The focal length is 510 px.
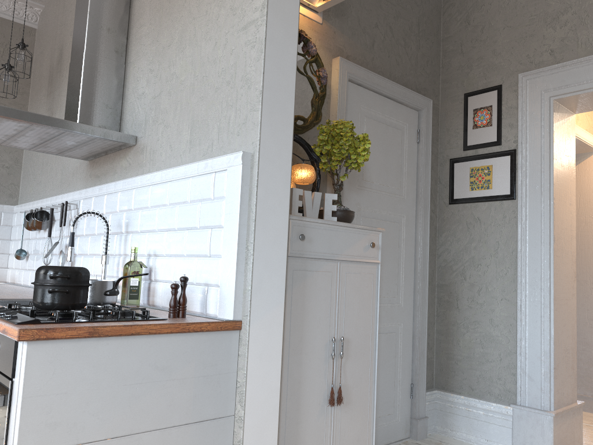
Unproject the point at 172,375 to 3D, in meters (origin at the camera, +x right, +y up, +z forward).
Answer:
(-0.51, -0.53, 1.78)

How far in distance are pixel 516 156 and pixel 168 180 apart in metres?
2.19

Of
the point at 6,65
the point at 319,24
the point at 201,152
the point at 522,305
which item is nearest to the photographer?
the point at 201,152

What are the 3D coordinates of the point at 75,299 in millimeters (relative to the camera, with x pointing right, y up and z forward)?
(-817, -258, 1725)

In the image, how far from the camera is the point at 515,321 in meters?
3.22

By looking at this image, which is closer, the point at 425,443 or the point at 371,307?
the point at 371,307

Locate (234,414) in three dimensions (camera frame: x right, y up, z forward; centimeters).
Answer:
(-32, -73, 195)

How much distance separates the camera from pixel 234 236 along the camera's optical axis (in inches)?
79.1

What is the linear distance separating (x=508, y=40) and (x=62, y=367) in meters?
3.25

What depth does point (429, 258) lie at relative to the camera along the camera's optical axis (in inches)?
143

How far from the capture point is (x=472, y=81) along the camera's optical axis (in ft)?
11.8

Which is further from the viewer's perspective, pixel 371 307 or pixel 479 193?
pixel 479 193

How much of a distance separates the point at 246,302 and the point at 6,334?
2.60ft

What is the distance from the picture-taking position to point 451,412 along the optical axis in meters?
3.45

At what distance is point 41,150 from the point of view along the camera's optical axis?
3086 millimetres

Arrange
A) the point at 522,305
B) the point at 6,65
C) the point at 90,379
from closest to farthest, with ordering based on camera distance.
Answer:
the point at 90,379
the point at 522,305
the point at 6,65

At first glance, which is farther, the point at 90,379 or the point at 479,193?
the point at 479,193

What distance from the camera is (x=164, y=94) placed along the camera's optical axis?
8.74 ft

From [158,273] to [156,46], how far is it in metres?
1.26

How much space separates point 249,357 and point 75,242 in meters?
1.87

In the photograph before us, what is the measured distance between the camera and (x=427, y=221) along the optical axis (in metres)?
3.52

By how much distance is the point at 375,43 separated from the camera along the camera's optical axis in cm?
329

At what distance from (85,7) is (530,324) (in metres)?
3.23
